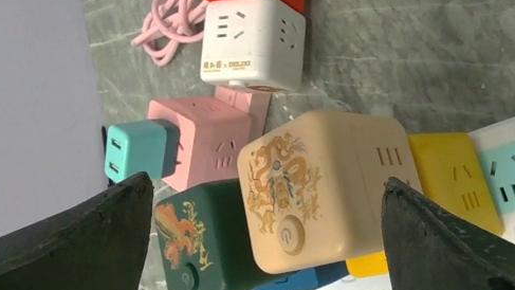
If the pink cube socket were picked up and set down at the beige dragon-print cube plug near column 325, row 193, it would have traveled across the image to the right.
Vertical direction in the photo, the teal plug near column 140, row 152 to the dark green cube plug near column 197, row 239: down.
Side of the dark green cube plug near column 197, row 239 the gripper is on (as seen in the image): right
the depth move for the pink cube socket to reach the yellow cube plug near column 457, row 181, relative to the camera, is closer
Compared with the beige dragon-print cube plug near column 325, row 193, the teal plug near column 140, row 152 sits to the left in the photo.
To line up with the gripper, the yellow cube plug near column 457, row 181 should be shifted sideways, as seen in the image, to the left.
